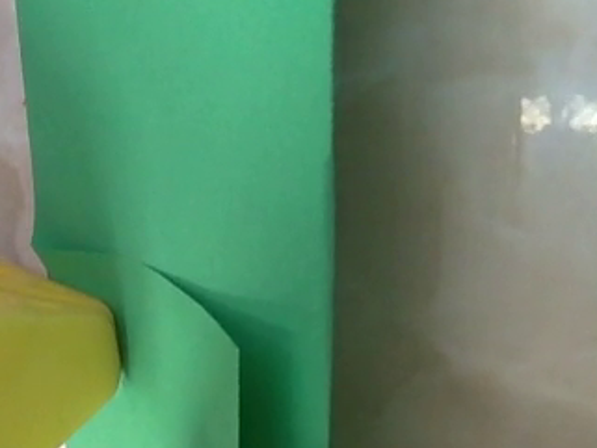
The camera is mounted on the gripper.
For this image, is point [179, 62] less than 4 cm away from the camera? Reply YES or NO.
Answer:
NO
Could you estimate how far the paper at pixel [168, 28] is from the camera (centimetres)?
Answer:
9.9 cm
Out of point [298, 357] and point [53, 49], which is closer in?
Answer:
point [298, 357]
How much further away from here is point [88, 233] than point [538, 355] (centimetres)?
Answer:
4.5 cm
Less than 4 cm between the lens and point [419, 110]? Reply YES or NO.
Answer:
NO
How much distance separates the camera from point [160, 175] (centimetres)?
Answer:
10.7 cm
